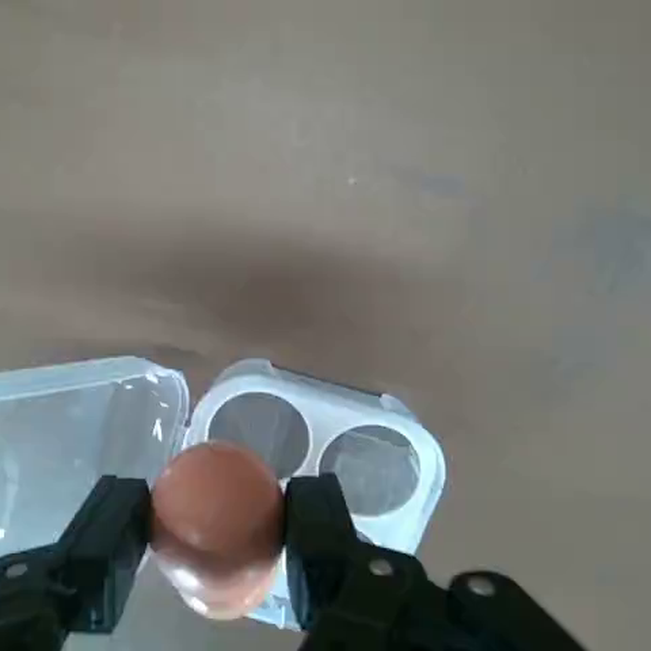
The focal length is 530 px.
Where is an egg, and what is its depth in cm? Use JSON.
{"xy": [216, 495], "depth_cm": 12.2}
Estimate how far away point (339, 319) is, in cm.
22.8
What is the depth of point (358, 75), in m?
0.21
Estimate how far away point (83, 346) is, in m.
0.24
